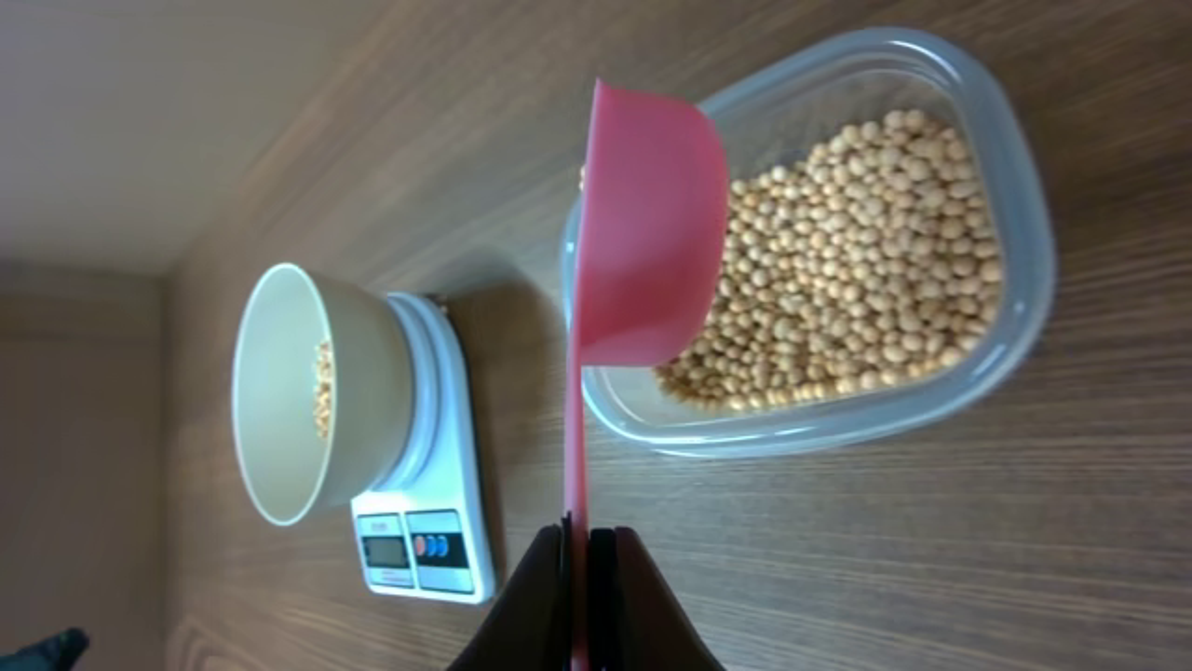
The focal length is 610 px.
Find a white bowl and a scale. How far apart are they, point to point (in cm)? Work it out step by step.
White bowl: at (274, 338), depth: about 44.6 cm
Scale: at (419, 511), depth: about 41.5 cm
Gap in the image plane: about 16.7 cm
Depth gap = 44.6 - 41.5 = 3.1 cm
Straight-line distance = sqrt(gap in the image plane^2 + depth gap^2) = sqrt(16.7^2 + 3.1^2) = 17.0 cm
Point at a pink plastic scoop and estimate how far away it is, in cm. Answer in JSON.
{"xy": [656, 170], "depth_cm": 13.3}
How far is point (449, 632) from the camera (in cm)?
42.3
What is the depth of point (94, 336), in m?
0.956
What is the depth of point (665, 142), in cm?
13.5
